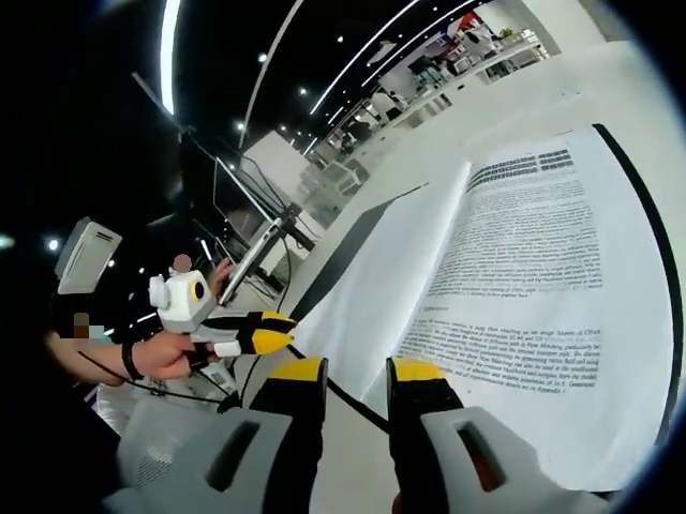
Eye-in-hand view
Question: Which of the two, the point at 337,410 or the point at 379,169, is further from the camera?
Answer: The point at 379,169

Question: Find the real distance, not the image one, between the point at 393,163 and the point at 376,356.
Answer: About 63.7 centimetres

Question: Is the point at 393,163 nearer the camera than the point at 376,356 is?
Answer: No

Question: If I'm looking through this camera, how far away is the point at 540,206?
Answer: About 12.4 centimetres

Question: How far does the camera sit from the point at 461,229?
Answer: About 18.5 centimetres

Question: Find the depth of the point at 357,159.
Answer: About 281.9 centimetres

